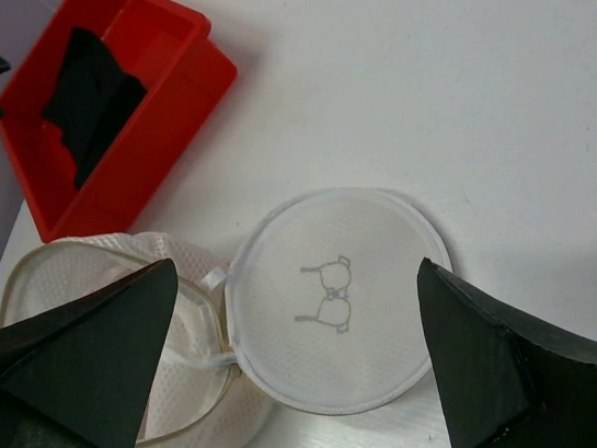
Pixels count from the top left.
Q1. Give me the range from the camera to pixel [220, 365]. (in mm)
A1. I'd estimate 287 millimeters.

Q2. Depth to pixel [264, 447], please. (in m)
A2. Around 0.322 meters.

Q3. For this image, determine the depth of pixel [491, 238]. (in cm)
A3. Roughly 27.9 centimeters from the viewpoint.

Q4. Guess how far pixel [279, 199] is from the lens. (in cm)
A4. 39.7 centimeters or so.

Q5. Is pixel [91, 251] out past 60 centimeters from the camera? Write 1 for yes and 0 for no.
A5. 0

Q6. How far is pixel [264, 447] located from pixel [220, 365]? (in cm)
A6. I'd say 8.5 centimeters.

